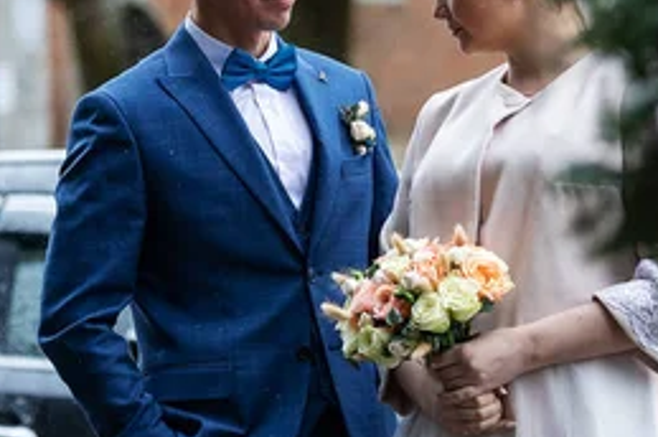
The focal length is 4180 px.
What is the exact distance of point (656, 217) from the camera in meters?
3.40

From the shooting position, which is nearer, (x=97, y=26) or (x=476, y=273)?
(x=476, y=273)

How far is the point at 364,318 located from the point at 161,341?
2.23ft

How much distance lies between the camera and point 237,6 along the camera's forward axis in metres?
7.70

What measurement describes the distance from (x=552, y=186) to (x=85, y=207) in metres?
4.02

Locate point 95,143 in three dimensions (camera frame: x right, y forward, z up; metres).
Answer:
(-0.42, 7.54, 0.14)

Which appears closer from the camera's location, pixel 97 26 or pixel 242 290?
pixel 242 290

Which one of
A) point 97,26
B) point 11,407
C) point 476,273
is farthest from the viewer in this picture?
point 97,26

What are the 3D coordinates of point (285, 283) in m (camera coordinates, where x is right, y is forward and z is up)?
(-0.08, 7.57, -0.12)

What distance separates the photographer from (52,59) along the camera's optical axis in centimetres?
4021

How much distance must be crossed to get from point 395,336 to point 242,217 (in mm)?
656

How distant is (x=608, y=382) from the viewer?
6.99 metres

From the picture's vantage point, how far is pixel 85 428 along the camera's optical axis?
10453mm

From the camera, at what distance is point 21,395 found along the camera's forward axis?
34.7ft

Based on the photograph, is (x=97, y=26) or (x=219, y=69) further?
(x=97, y=26)

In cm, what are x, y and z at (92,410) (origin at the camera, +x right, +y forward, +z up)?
(-42, 743, -34)

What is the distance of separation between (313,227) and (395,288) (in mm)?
710

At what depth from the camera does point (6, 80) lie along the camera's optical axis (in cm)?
2541

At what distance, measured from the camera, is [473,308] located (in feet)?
22.5

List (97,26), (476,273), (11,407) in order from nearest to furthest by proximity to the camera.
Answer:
(476,273)
(11,407)
(97,26)

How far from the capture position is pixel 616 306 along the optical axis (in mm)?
6888

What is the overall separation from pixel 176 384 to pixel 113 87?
588mm

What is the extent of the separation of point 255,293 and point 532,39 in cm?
75
